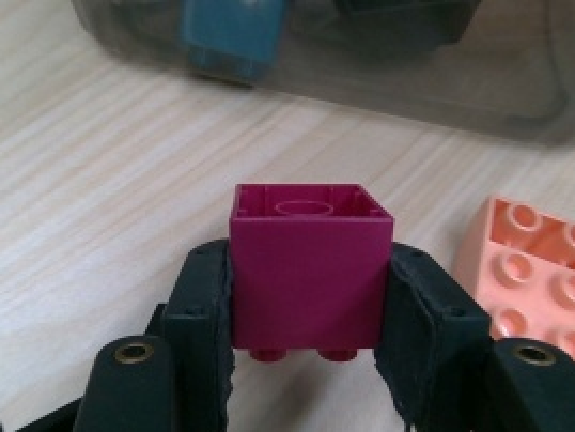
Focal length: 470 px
[request] Test: the magenta block width greater than 17 mm? Answer yes or no.
[reply] Yes.
[request] Tell me the distance between the camera and the magenta block. No need to be exact. Reply in plain English.
[reply] About 87 mm.
